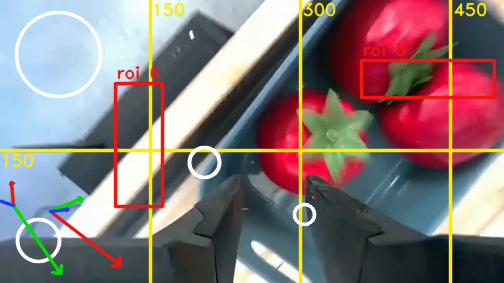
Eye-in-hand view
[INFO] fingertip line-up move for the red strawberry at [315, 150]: 23 millimetres right; 5 millimetres up
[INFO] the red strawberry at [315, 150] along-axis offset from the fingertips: 34 millimetres
